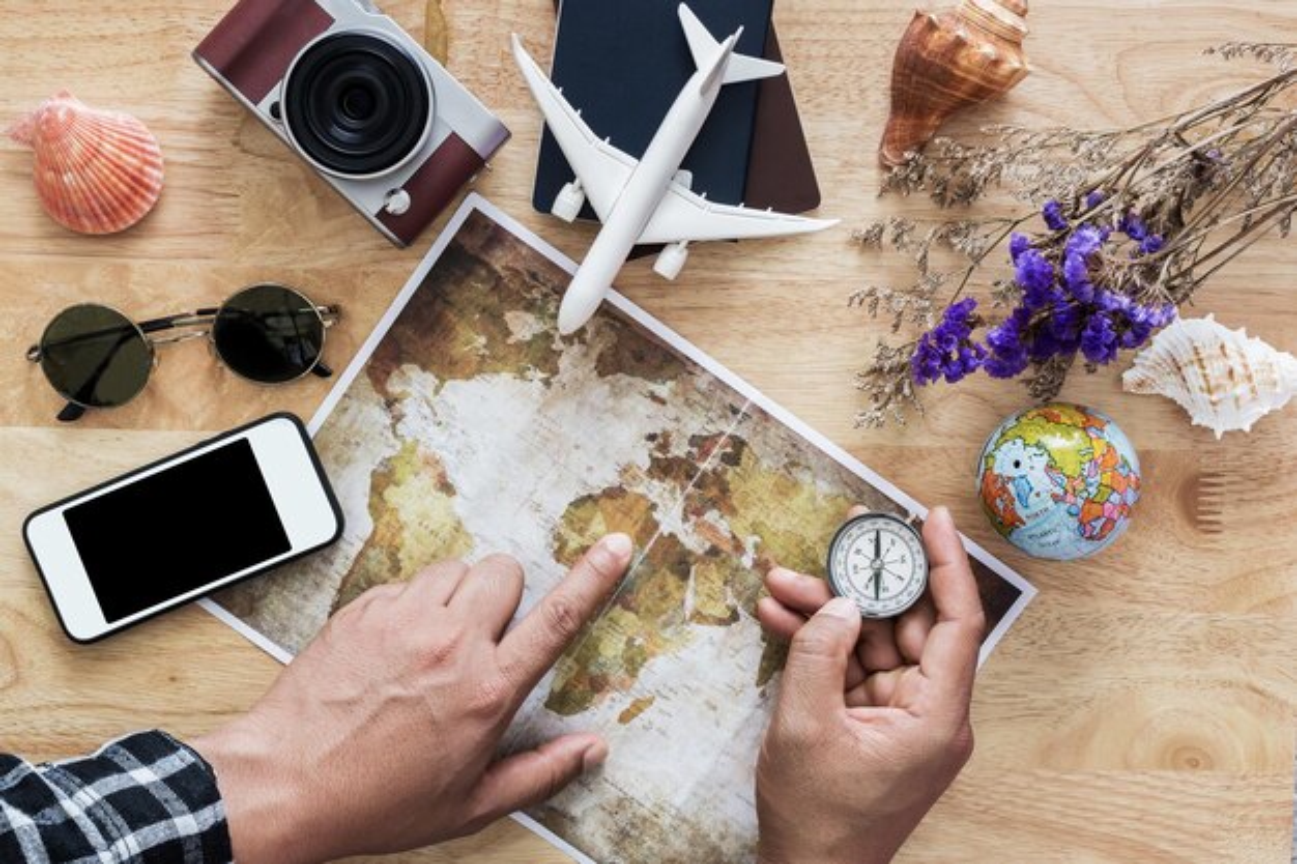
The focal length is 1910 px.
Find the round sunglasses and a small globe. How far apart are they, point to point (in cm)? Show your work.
Round sunglasses: pixel (231, 330), depth ≈ 81.7 cm
Small globe: pixel (1059, 481), depth ≈ 77.2 cm
Gap in the image plane ≈ 35.1 cm
Depth gap = 81.7 − 77.2 = 4.5 cm
Total distance = √(gap in the image plane² + depth gap²) = √(35.1² + 4.5²) = 35.4 cm
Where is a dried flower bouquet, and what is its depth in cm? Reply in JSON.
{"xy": [1080, 239], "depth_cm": 72.3}
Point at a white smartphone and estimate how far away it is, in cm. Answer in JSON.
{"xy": [181, 527], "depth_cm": 81.8}
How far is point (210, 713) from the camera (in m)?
0.830
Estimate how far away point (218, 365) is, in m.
0.824
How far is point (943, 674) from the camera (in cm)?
79.0
